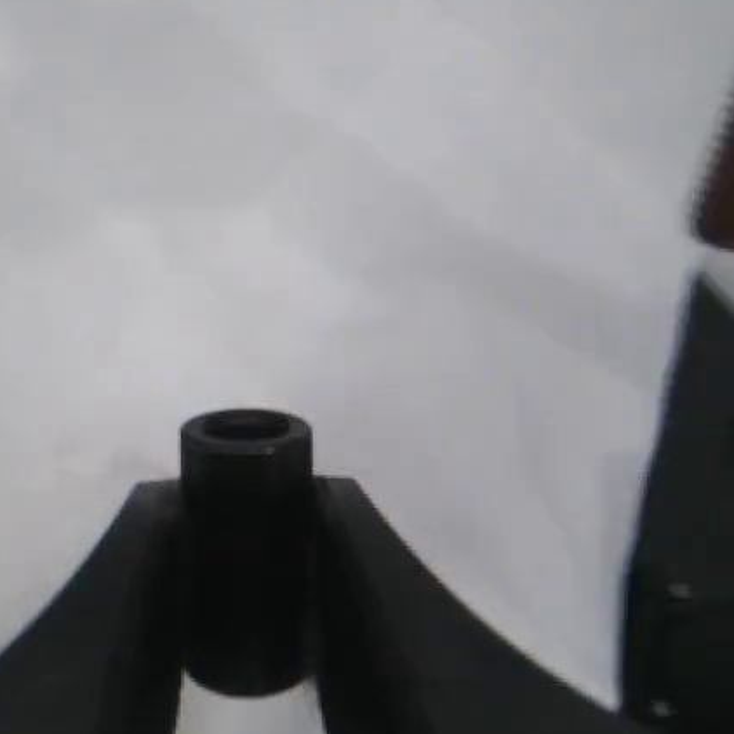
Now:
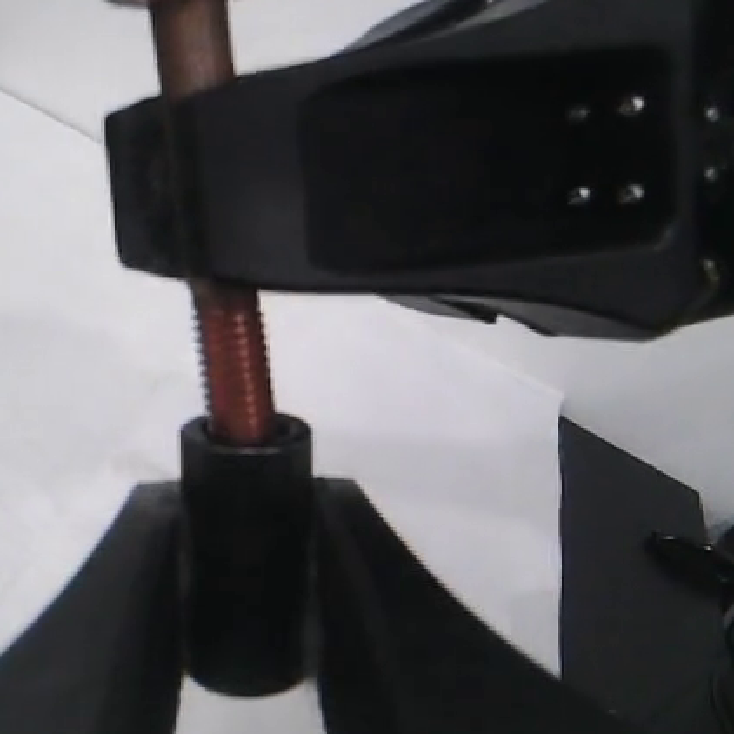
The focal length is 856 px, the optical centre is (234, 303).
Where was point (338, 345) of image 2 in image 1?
[351, 196]
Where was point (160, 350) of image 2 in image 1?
[166, 172]
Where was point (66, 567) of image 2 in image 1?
[53, 386]
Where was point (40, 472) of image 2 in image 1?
[30, 282]
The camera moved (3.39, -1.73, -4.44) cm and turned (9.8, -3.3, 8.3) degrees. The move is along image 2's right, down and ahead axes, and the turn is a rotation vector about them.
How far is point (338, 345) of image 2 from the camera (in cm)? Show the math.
In image 1: (351, 196)
Lens distortion: small
Without the rotation = (351, 196) rotated by (-9.8, 3.3, -8.3) degrees = (394, 323)
Shift in x = 394 − 338 = 56 px
Pixels from centre = 394 − 234 = 160 px
Depth = (focal length × move right − pixels from centre × move ahead) / shift = (856 × 3.39 − 160 × (-4.44)) / 56 = (2901.84 − (-710.4)) / 56 = 3612.24 / 56 = 64.5 cm
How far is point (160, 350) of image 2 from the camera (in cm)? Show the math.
In image 1: (166, 172)
Lens distortion: small
Without the rotation = (166, 172) rotated by (-9.8, 3.3, -8.3) degrees = (208, 327)
Shift in x = 208 − 160 = 48 px
Pixels from centre = 208 − 234 = -26 px
Depth = (focal length × move right − pixels from centre × move ahead) / shift = (856 × 3.39 − (-26) × (-4.44)) / 48 = (2901.84 − 115.44) / 48 = 2786.4 / 48 = 58.1 cm
